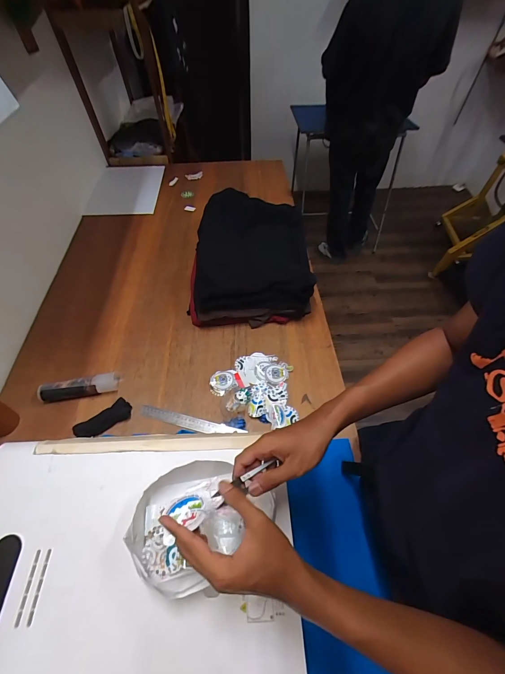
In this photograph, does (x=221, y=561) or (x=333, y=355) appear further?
(x=333, y=355)

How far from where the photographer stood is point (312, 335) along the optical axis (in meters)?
0.882

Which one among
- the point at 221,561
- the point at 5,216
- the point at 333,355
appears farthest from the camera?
the point at 5,216

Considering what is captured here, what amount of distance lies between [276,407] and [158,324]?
0.438 metres

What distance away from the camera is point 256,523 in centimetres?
33.7

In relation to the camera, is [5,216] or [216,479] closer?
[216,479]

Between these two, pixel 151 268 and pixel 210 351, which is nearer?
pixel 210 351

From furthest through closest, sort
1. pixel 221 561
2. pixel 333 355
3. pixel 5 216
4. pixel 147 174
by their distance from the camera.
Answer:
1. pixel 147 174
2. pixel 5 216
3. pixel 333 355
4. pixel 221 561

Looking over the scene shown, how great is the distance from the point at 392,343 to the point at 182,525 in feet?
5.673

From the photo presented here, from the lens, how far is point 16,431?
2.269 feet

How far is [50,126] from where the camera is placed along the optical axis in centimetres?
118.8

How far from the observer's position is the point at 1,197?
91.9cm

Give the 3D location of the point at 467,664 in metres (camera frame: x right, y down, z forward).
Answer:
(0.190, 0.289, 0.257)

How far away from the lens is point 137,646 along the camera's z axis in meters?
0.379

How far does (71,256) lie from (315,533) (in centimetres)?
115.0

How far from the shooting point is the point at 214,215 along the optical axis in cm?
107.7

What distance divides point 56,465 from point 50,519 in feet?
0.265

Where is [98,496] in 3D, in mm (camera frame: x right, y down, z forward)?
(-248, 256, 469)

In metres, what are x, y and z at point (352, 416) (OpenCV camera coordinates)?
(0.136, 0.109, 0.397)

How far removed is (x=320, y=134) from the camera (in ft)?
5.438

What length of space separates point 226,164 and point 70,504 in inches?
53.80

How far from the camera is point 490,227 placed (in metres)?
1.930

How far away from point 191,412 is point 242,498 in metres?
0.403
